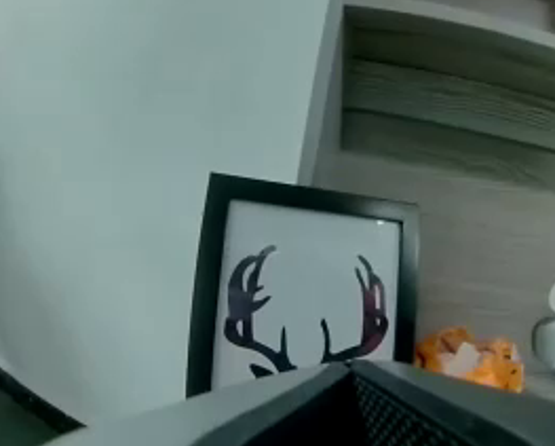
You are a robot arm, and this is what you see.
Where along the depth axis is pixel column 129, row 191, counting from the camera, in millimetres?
I'd say 434 millimetres.

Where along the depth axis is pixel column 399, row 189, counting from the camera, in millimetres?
I'd say 324 millimetres.

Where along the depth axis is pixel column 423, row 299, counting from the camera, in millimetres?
I'd say 334 millimetres.

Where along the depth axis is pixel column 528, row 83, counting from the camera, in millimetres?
I'd say 228 millimetres.

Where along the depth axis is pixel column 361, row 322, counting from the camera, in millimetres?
I'd say 207 millimetres.

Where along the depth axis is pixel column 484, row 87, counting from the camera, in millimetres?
I'd say 267 millimetres.

